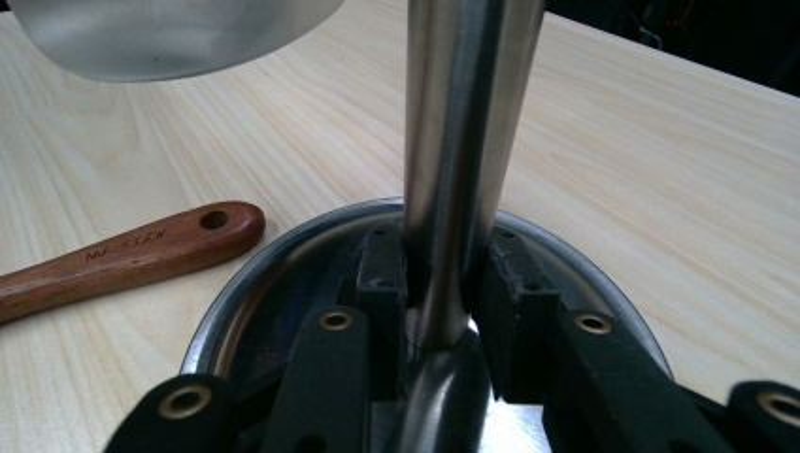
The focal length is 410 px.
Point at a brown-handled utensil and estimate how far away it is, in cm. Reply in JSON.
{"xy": [206, 234], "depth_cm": 14.7}
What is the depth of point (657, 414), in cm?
4.8
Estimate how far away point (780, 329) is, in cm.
13.9
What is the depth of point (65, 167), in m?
0.192
